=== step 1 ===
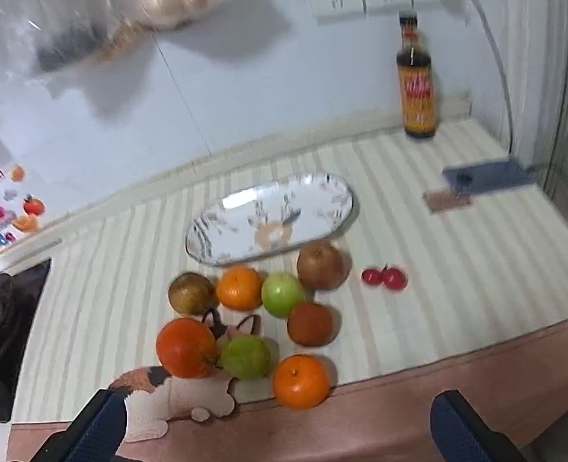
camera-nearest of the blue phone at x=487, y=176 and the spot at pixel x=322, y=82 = blue phone at x=487, y=176
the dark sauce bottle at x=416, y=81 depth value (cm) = 57.6
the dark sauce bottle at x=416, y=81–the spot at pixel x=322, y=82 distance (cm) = 17.0
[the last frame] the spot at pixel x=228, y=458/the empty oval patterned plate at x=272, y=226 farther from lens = empty oval patterned plate at x=272, y=226
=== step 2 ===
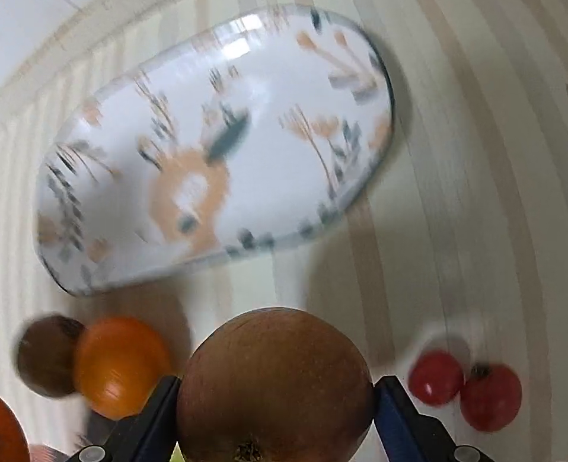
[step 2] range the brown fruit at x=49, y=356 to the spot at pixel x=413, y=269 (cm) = 21.9
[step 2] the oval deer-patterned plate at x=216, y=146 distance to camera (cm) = 21.2
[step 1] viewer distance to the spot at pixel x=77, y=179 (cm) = 70.2
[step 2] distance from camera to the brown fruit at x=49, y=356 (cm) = 18.8
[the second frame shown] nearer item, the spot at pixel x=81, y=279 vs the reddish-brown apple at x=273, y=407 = reddish-brown apple at x=273, y=407
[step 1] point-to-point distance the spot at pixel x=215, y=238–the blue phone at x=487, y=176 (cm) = 47.3
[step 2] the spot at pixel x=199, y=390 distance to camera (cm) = 8.4
